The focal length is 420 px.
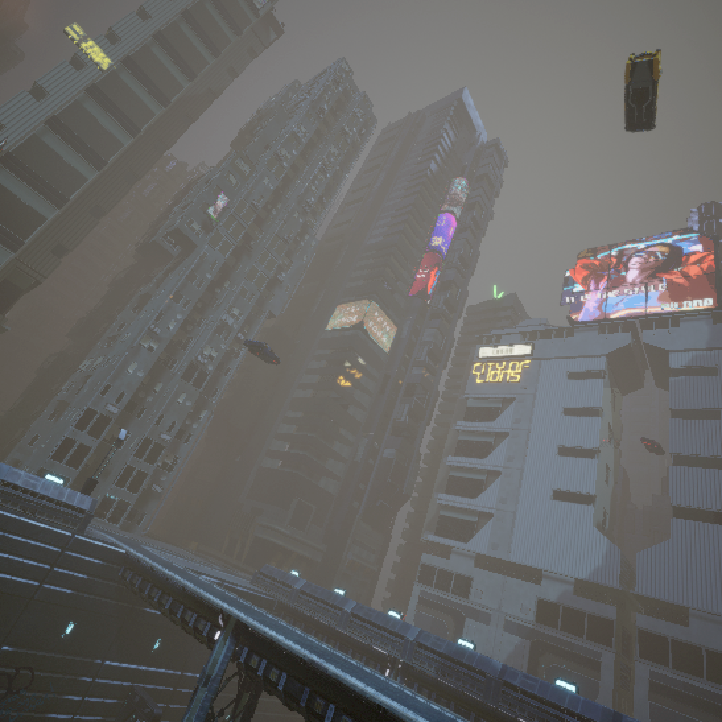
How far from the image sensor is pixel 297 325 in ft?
249

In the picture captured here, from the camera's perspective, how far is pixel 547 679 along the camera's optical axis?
144 feet

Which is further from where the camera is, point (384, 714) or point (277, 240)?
point (277, 240)

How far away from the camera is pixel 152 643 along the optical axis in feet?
98.5

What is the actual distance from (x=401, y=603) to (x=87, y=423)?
189ft

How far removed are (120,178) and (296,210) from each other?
21.6 m

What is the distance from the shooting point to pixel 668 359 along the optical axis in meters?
56.9

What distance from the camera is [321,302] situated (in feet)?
252

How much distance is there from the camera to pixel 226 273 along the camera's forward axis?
174ft

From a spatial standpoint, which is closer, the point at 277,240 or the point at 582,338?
the point at 277,240

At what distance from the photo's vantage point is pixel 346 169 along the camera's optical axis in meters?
70.7

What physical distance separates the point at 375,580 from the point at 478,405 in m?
31.4

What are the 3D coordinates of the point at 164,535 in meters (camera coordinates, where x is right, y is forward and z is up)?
(-28.59, 63.09, -25.31)

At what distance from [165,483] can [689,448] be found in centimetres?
5873

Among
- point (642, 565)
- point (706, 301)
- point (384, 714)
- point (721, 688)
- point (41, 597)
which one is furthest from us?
point (706, 301)

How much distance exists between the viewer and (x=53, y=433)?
40.2 meters

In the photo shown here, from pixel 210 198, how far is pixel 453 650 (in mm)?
51663

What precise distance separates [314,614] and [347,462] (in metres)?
32.0

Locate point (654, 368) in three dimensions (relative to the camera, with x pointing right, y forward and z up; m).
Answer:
(43.45, 61.39, -1.10)

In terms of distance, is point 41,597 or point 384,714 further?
point 41,597

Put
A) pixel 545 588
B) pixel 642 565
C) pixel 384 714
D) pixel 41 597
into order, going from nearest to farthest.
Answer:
pixel 384 714, pixel 41 597, pixel 642 565, pixel 545 588

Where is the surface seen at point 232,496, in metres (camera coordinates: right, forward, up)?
(-18.32, 61.79, -19.45)

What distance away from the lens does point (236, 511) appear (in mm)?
59533
